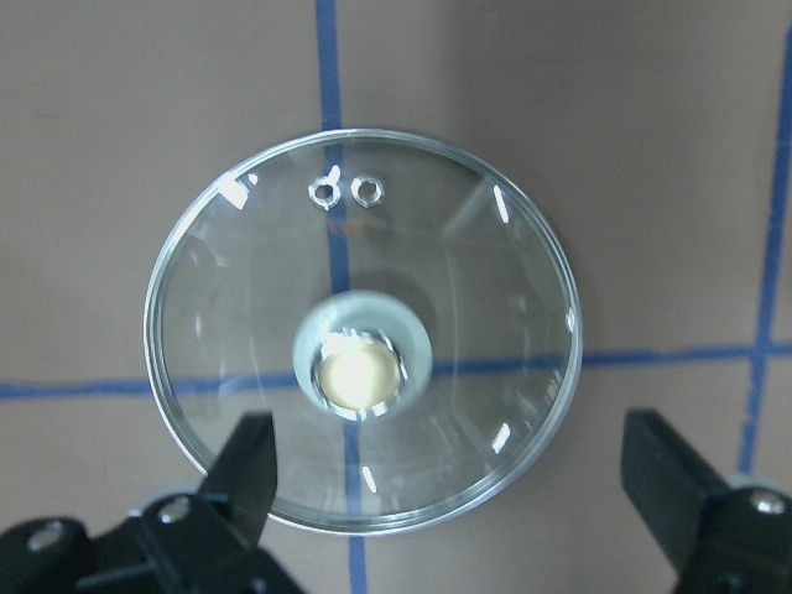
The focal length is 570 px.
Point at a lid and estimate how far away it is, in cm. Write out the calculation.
Position in the image: (408, 223)
Endpoints: (288, 142), (435, 523)
Size in the image = sqrt((435 - 288)^2 + (523 - 142)^2) = 408 px
Real size ≈ 21.8 cm
Depth = focal length * real size / size in the image = 570 * 21.8 / 408 = 30.5 cm
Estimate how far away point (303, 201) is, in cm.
29.1
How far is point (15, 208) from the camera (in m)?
0.289
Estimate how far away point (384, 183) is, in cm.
29.1
